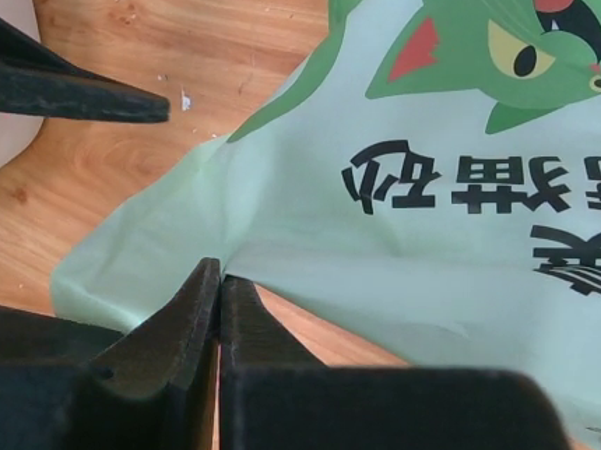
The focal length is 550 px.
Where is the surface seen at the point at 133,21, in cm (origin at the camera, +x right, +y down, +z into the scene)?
(-11.8, -14.4, 37.0)

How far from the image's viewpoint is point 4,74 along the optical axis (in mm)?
106

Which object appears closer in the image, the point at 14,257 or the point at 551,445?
the point at 551,445

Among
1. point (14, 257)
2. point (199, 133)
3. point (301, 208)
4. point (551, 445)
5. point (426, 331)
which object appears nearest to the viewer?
point (551, 445)

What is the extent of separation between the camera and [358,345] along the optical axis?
0.323m

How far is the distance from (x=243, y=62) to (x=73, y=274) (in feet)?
0.728

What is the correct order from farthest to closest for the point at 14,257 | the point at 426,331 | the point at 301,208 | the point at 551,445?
the point at 14,257 > the point at 301,208 > the point at 426,331 > the point at 551,445

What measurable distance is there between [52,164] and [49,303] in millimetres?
111

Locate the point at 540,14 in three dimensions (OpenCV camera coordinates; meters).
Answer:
(0.082, -0.073, 0.192)

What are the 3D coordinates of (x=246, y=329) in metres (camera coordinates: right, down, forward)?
(-0.010, 0.018, 0.096)

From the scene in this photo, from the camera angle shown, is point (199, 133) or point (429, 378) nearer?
point (429, 378)

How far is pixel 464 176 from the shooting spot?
0.161 meters

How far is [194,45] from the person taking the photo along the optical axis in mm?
352

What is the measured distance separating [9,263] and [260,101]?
260 mm

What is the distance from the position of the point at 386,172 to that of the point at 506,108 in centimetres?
4.7

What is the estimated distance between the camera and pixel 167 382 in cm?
7.0

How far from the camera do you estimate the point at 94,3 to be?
382 mm

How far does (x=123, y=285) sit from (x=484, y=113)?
12.3cm

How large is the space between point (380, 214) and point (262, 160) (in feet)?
0.146

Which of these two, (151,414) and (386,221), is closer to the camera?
(151,414)

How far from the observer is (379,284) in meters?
0.145

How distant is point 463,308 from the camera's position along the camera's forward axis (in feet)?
0.464

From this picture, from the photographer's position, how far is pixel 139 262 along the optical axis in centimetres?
16.5
